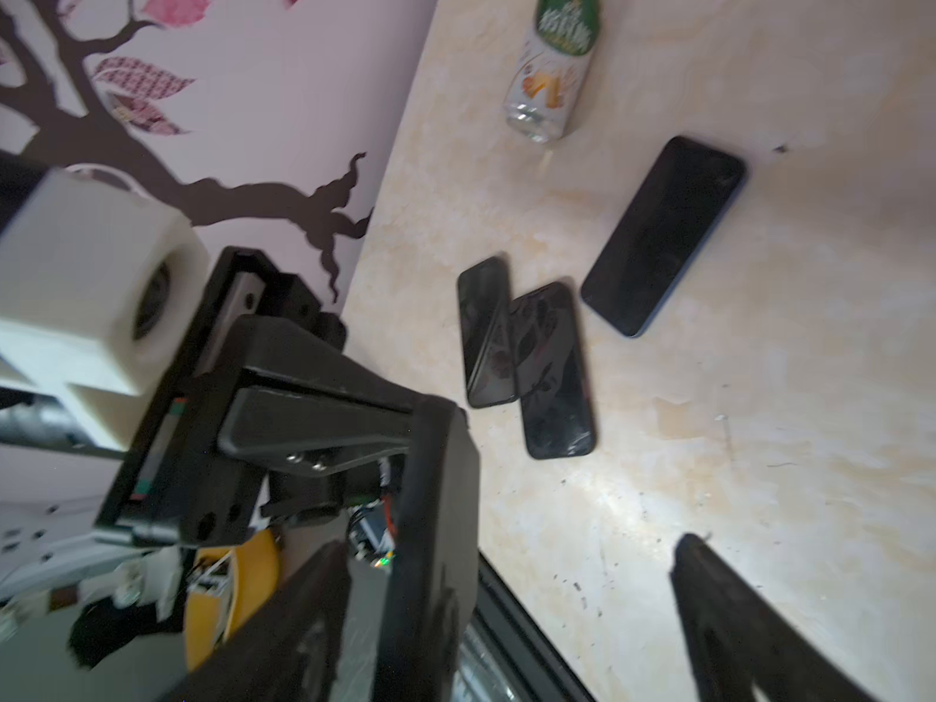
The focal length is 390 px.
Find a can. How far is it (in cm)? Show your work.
Pixel: (562, 35)
Endpoints: (520, 55), (584, 77)
Size in pixels = sqrt((584 - 520)^2 + (77 - 55)^2) = 68 px
Real size: about 6.1 cm
Depth = focal length * real size / size in pixels = 390 * 6.1 / 68 = 35.0 cm
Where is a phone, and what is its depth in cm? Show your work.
Pixel: (695, 179)
Endpoints: (625, 210), (693, 254)
Size in pixels = sqrt((693 - 625)^2 + (254 - 210)^2) = 81 px
Real size: about 6.7 cm
Depth = focal length * real size / size in pixels = 390 * 6.7 / 81 = 32.3 cm
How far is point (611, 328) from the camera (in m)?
0.343
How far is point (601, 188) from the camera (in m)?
0.365
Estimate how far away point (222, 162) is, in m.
0.555
